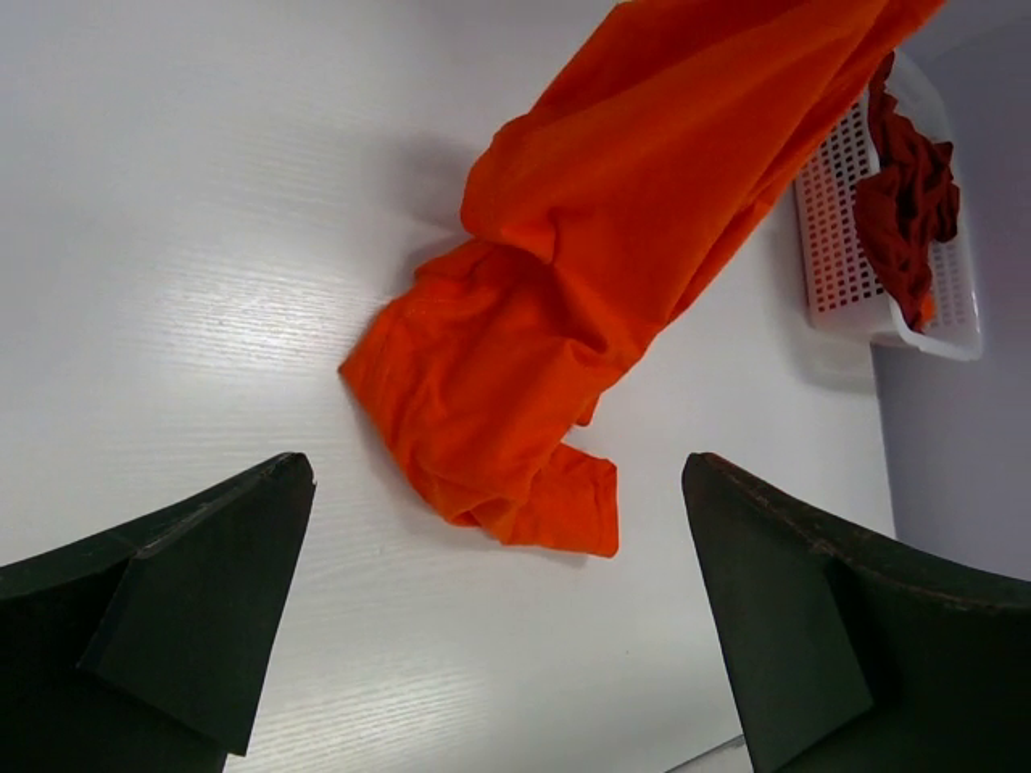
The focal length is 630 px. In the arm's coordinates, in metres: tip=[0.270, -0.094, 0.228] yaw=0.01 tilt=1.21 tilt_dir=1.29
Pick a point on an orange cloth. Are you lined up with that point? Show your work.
Orange cloth: at (614, 197)
Going straight down, the gripper lands at: (251, 505)
Error right in the picture ≈ 0.135 m
Error up in the picture ≈ 0.156 m
Picture right, in the arm's axes = (cos(yaw), sin(yaw)) = (cos(0.01), sin(0.01)) = (1.000, 0.010)
Picture up, in the arm's axes = (-sin(yaw), cos(yaw)) = (-0.010, 1.000)
Move = error right × picture right + error up × picture up = 0.135 × (1.000, 0.010) + 0.156 × (-0.010, 1.000) = (0.133, 0.157) m
Goal = tip + move = (0.270, -0.094) + (0.133, 0.157) = (0.403, 0.063) m
Length of the move = √(0.133² + 0.157²) = 0.206 m
Lined up (within 0.02 m)? 0.206 ≥ 0.02, so no
